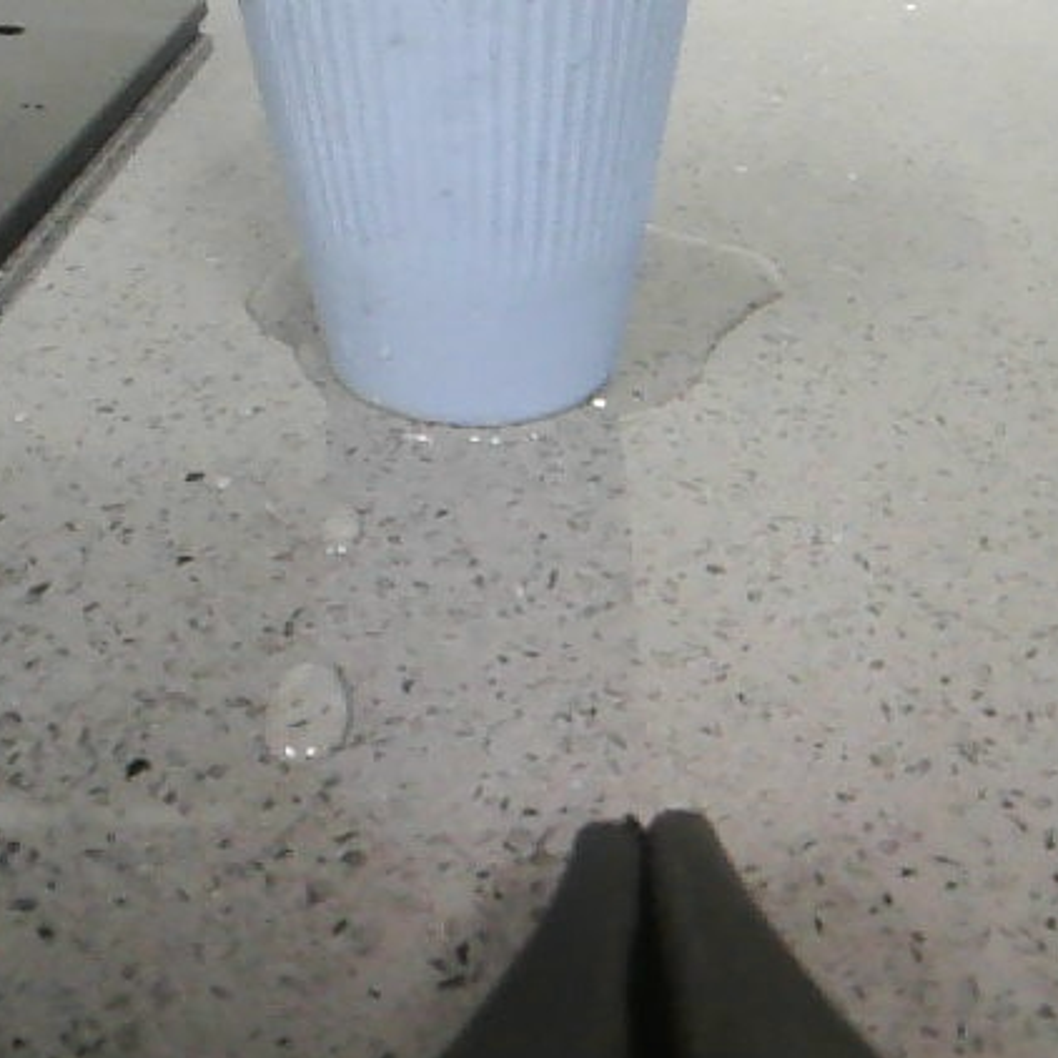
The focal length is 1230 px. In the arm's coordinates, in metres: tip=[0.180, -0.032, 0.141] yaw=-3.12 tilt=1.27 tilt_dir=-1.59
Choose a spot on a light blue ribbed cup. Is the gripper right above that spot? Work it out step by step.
Light blue ribbed cup: at (465, 144)
Spot straight below the gripper: (642, 1054)
Offset right in the picture ≈ -0.033 m
Offset up in the picture ≈ 0.111 m
Picture right, in the arm's axes = (cos(yaw), sin(yaw)) = (cos(-3.12), sin(-3.12)) = (-1.000, -0.022)
Picture up, in the arm's axes = (-sin(yaw), cos(yaw)) = (0.022, -1.000)
Move = offset right * picture right + offset up * picture up = -0.033 * (-1.000, -0.022) + 0.111 * (0.022, -1.000) = (0.035, -0.110) m
Goal = tip + move = (0.180, -0.032) + (0.035, -0.110) = (0.215, -0.142) m
Distance to move = sqrt(0.035^2 + (-0.110)^2) = 0.115 m
Lined up (within 0.02 m)? 0.115 >= 0.02, so no
